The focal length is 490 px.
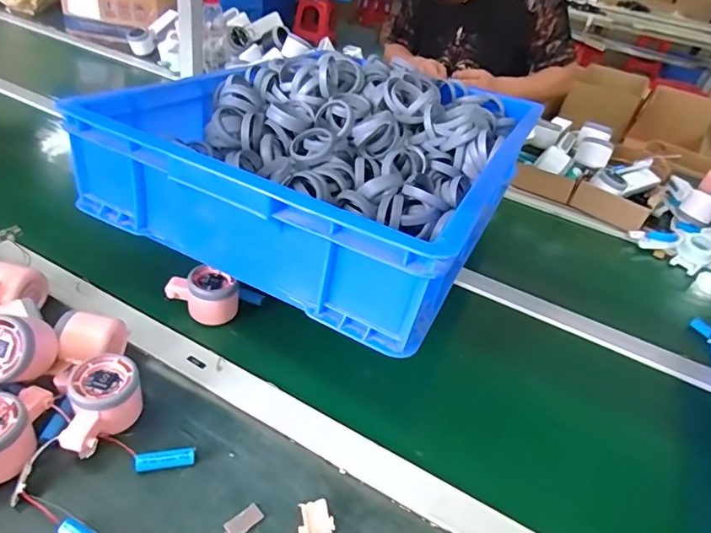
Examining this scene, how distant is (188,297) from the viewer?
57.3cm

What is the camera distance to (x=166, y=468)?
425mm

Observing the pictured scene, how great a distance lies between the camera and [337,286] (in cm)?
44.0

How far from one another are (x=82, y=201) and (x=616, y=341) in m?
0.688

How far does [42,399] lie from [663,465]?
64.7 cm

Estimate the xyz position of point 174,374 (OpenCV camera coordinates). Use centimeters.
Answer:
(-19.5, 11.6, 51.8)

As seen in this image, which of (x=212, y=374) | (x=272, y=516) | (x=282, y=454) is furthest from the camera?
(x=212, y=374)

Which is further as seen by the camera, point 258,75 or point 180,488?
point 258,75

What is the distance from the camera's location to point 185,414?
0.477 m

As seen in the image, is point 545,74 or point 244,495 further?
point 545,74

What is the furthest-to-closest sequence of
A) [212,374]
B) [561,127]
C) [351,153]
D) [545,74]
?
1. [545,74]
2. [561,127]
3. [351,153]
4. [212,374]

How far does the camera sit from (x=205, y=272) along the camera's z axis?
1.894ft

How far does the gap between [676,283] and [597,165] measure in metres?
0.258

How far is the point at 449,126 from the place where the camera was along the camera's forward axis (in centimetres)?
66.7

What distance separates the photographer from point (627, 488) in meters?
0.572

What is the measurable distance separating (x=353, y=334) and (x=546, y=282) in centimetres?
70.0

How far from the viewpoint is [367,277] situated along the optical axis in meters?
0.427

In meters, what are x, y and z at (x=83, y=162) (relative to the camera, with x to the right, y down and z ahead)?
(-0.289, -0.111, 0.510)

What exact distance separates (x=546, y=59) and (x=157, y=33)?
1084mm

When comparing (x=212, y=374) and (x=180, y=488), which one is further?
(x=212, y=374)

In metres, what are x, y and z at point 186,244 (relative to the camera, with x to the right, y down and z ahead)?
(-0.182, -0.024, 0.521)

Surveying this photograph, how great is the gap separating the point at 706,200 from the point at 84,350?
109.1cm

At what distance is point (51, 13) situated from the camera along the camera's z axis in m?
1.502
